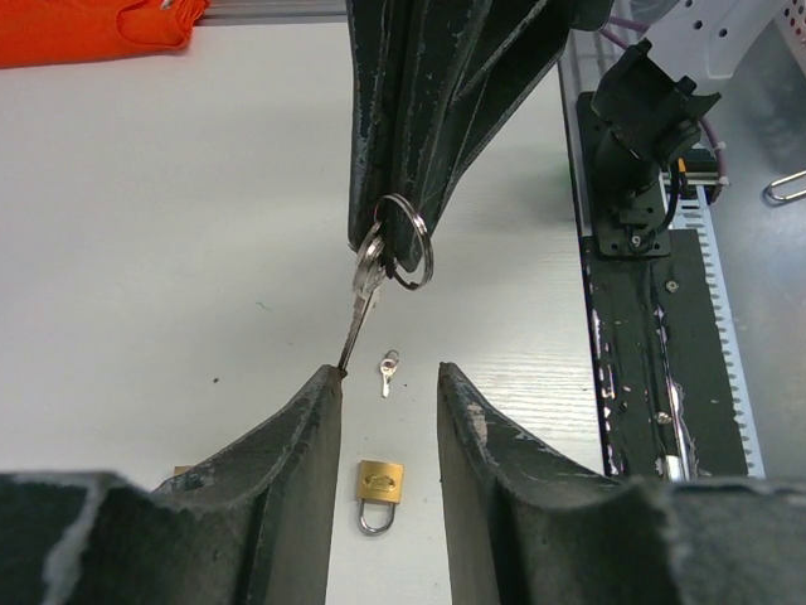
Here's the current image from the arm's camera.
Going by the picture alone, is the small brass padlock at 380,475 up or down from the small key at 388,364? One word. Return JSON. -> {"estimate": "down"}
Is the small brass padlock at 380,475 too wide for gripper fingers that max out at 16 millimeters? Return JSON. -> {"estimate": true}
